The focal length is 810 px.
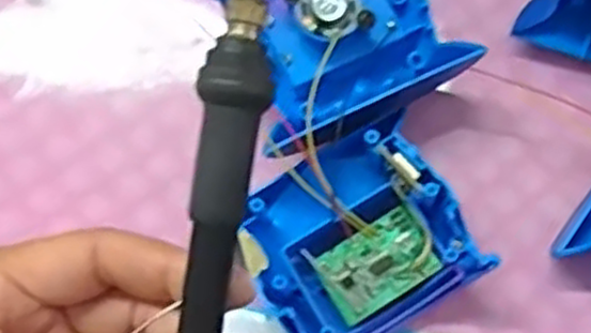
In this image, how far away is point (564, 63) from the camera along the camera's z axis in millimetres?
352

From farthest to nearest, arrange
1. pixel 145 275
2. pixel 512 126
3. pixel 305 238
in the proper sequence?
pixel 512 126, pixel 305 238, pixel 145 275

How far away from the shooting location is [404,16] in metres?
0.346

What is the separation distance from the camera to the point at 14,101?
370 mm

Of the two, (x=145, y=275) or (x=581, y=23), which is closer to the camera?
(x=145, y=275)

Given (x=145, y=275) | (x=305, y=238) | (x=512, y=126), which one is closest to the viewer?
(x=145, y=275)

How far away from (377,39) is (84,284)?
6.17 inches

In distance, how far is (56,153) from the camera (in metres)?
0.362

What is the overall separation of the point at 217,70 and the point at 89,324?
0.301 feet

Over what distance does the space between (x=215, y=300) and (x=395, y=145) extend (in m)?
0.107

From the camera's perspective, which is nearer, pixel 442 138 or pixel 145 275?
pixel 145 275

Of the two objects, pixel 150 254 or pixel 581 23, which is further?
pixel 581 23

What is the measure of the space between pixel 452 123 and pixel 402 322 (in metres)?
0.092

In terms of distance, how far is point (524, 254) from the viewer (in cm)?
33.2

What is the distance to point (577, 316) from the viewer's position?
324 mm

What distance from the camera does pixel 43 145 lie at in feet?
1.196

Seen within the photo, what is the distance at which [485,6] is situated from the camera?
0.363 metres

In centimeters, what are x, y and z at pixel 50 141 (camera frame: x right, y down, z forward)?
(-10.5, -1.1, 36.5)

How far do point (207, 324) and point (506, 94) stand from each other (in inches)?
7.09

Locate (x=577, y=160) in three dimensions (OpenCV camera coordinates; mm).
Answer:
(122, -3, 341)

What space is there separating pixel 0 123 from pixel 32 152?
0.020 meters

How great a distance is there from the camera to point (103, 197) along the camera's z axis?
355 mm

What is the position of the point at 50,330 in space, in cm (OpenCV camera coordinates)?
(-7.5, 5.1, 26.4)
